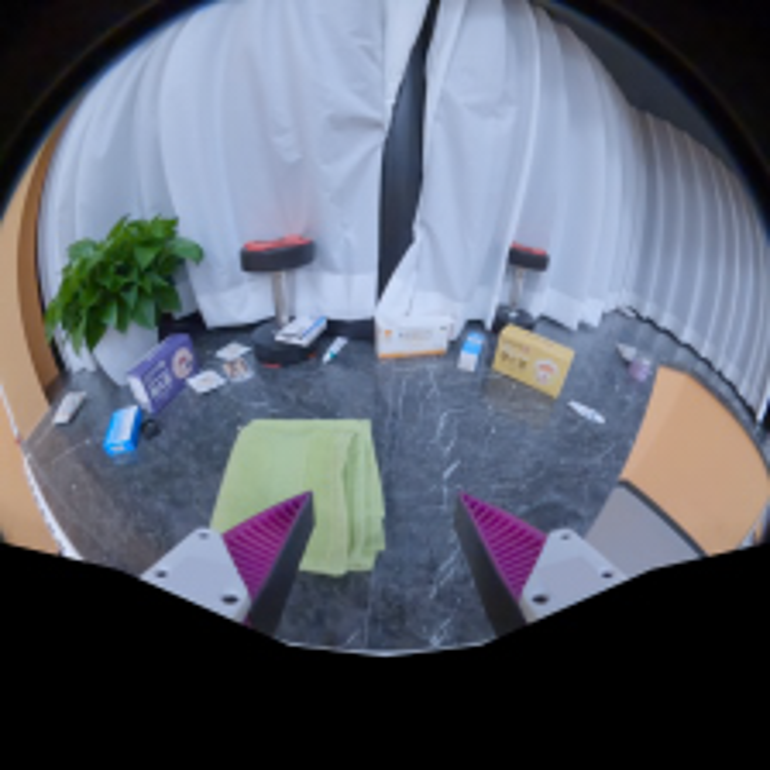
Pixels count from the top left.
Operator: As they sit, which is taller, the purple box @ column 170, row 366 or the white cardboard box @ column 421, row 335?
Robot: the purple box
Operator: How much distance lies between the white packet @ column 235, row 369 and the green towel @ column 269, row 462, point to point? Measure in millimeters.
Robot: 356 millimeters
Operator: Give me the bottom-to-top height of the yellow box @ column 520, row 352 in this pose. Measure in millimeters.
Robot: 96 millimeters
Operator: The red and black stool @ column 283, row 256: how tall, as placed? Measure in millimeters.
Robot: 261 millimeters
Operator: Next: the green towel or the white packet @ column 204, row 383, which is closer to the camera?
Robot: the green towel
